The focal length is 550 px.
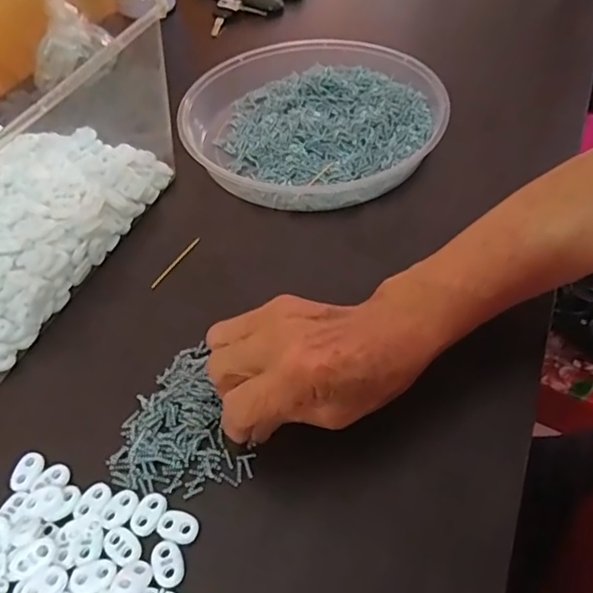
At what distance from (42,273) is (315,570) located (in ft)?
0.856

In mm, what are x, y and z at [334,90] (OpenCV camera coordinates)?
(38, -205, 543)

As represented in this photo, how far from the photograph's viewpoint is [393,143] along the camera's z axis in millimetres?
474

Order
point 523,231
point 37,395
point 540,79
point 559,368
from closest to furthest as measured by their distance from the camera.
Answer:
point 523,231 < point 37,395 < point 559,368 < point 540,79

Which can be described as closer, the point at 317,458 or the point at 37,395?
the point at 317,458

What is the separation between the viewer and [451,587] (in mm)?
269

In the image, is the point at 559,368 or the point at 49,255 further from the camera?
the point at 559,368

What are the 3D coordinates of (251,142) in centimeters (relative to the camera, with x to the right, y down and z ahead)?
(-4.1, -14.2, 50.3)

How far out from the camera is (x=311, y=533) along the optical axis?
0.951 feet

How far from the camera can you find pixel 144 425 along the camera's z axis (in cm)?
33.0

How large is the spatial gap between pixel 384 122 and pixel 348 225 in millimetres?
113

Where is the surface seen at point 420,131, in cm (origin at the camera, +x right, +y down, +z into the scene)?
(10.8, -14.4, 47.9)

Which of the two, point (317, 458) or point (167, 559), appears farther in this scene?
point (317, 458)

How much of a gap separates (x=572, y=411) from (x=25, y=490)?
62.4 centimetres

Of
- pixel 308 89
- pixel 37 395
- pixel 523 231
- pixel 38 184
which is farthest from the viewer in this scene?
pixel 308 89

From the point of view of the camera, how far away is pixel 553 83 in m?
0.780

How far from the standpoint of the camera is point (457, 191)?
464mm

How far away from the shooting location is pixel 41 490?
30.5 cm

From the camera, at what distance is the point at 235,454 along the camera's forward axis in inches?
12.44

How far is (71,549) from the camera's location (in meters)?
0.284

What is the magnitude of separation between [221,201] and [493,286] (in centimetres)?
25.2

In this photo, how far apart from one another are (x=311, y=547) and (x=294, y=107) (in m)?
0.399

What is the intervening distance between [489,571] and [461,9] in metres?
0.685
